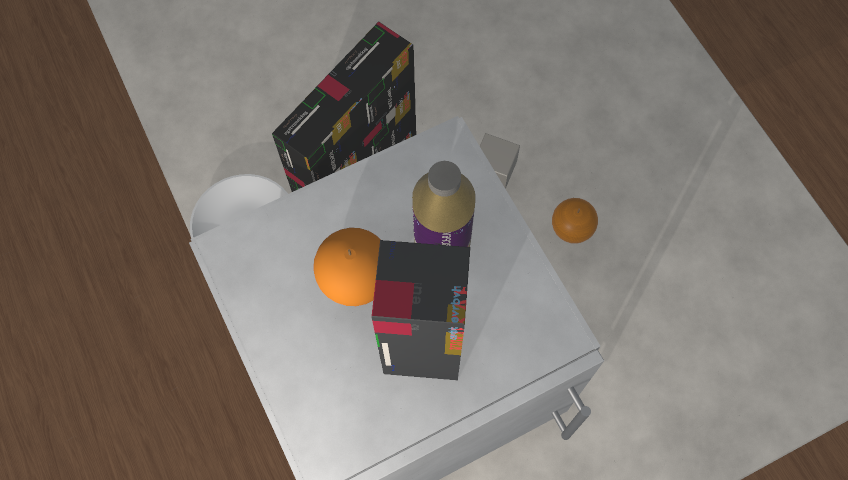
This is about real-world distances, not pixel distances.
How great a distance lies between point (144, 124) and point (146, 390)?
3.046 ft

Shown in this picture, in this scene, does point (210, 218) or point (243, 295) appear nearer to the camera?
point (243, 295)

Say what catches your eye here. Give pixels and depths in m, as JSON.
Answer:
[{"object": "box", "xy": [352, 110], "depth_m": 0.997}]

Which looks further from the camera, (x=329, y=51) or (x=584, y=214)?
(x=329, y=51)

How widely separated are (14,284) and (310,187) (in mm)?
1463

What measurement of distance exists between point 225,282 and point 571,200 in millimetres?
500

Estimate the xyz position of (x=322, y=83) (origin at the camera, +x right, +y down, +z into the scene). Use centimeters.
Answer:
(-11.3, -17.5, 100.9)

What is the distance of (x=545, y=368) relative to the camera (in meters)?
0.912

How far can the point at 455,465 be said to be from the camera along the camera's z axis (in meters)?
1.086

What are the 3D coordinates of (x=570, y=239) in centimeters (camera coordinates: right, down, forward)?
(19.7, -0.1, 121.9)

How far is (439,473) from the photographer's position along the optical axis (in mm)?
1078

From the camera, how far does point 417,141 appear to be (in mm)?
1007

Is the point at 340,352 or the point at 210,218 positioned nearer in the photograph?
the point at 340,352

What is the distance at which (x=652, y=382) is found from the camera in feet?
3.876

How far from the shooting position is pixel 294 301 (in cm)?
94.0

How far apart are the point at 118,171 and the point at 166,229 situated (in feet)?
0.686

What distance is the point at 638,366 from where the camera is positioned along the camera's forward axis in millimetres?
1189

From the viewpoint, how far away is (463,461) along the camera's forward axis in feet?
3.576
